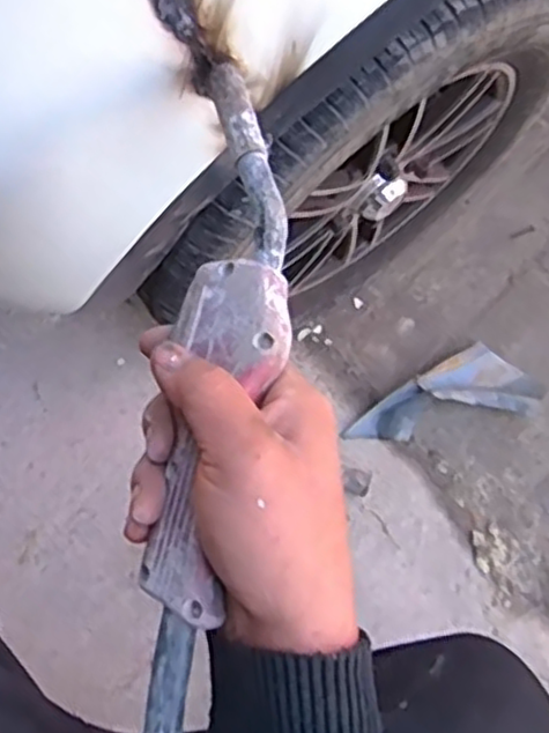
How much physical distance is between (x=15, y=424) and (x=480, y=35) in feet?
2.12

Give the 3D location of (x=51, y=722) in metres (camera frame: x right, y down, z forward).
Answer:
(-0.136, 0.214, 0.483)

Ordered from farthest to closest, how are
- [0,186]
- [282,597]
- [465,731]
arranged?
[465,731], [0,186], [282,597]

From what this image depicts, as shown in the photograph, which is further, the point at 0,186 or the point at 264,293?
the point at 0,186

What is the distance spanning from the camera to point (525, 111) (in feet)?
2.85

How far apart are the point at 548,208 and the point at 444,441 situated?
0.38 meters

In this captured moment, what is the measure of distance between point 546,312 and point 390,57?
61.2 cm

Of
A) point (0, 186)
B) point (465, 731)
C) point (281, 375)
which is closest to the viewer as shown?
point (281, 375)

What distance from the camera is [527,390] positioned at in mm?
1042

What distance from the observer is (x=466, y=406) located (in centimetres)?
104.8

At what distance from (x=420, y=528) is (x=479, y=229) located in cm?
42.4

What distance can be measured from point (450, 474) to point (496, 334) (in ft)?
0.68

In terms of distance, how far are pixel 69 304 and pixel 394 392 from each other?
53.4cm

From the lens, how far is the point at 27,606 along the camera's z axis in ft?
2.73

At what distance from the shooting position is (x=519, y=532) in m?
1.01

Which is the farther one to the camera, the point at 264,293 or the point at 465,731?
the point at 465,731

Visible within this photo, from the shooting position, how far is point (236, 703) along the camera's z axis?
336mm

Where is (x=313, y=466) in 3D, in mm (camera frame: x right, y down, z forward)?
(15, 40, 321)

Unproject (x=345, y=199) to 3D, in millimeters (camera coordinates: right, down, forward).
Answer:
(71, -169, 780)

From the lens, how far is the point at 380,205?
0.81 m

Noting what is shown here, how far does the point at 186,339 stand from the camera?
353 millimetres

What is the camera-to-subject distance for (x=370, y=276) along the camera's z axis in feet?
3.46

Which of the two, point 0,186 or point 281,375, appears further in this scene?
point 0,186
